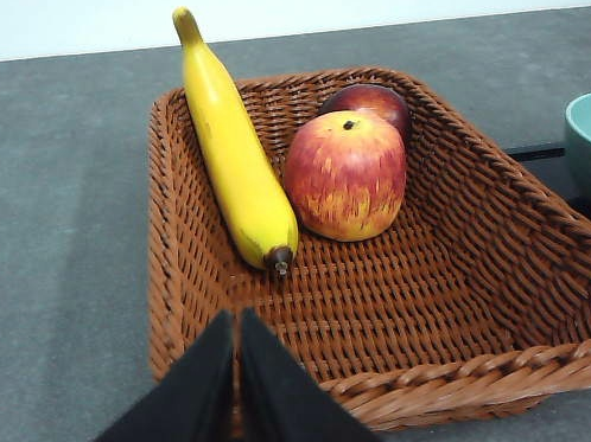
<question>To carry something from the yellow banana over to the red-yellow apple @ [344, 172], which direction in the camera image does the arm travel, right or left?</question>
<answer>right</answer>
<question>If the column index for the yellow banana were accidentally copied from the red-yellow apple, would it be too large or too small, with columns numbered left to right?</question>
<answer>too large</answer>
